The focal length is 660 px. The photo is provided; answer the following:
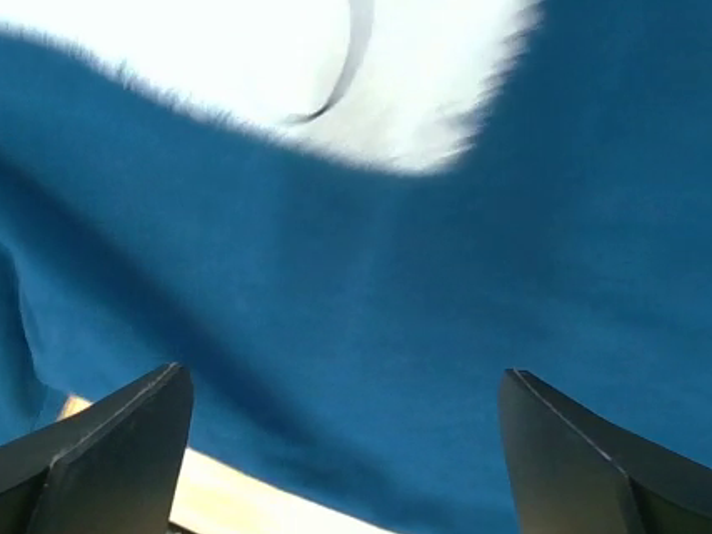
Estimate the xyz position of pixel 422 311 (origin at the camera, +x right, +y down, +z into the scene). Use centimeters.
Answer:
(2.0, 1.3, 19.6)

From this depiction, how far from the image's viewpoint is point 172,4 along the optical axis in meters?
0.18

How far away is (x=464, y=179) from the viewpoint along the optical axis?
0.18m

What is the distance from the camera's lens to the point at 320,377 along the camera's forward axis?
21.3 centimetres

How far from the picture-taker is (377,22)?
0.559 feet

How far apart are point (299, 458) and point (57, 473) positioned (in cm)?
15.0

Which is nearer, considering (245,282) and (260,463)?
(245,282)

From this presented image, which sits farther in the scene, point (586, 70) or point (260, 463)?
point (260, 463)

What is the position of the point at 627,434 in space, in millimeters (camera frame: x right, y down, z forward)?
(43, 26, 101)

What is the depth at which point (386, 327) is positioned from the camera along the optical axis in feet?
0.66

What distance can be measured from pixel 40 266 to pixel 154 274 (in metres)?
0.04

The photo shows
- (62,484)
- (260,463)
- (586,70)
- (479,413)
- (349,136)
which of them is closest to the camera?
(62,484)

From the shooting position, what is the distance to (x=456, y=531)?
22.2 cm

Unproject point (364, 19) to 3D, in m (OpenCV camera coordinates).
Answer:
(0.002, -0.063, 0.171)

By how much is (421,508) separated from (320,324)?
0.07 meters

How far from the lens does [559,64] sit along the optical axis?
6.41 inches

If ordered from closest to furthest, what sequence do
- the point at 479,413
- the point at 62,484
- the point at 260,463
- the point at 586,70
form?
1. the point at 62,484
2. the point at 586,70
3. the point at 479,413
4. the point at 260,463

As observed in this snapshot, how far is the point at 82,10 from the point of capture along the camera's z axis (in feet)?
0.62

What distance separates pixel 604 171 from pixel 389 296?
6.9 cm

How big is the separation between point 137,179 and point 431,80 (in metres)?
0.10

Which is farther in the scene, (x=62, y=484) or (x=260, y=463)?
(x=260, y=463)

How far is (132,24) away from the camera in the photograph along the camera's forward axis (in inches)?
7.34

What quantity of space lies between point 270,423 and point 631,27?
0.525 feet
